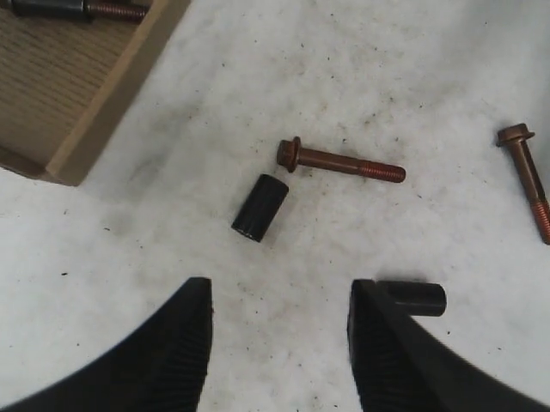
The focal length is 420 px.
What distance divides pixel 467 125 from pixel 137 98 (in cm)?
19.2

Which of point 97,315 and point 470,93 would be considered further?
point 470,93

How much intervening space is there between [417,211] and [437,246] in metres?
0.023

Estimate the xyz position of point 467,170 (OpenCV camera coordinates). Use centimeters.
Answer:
(11.4, -1.0, 25.3)

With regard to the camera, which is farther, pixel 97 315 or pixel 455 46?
pixel 455 46

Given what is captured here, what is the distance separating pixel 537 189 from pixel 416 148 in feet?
0.240

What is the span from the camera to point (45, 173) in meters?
0.190

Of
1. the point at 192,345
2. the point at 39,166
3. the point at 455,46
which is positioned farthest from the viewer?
the point at 455,46

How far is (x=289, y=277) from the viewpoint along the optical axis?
0.230m

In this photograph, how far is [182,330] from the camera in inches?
3.47

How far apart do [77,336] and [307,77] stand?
0.599 feet

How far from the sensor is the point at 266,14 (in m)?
0.246

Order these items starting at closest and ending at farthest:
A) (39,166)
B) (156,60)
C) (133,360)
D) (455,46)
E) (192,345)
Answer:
(133,360)
(192,345)
(39,166)
(156,60)
(455,46)

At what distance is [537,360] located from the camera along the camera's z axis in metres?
0.244

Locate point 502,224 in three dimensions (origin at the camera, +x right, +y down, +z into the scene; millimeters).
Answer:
(133, 22, 251)

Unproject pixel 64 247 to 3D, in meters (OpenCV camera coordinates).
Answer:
(-0.106, 0.030, 0.216)

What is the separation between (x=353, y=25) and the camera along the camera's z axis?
9.98 inches

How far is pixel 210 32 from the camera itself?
0.240 meters

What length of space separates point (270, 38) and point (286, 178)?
82 millimetres

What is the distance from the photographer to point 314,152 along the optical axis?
0.753ft

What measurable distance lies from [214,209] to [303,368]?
0.096 m

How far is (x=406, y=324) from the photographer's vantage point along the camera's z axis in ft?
0.297

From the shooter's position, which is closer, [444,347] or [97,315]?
[444,347]
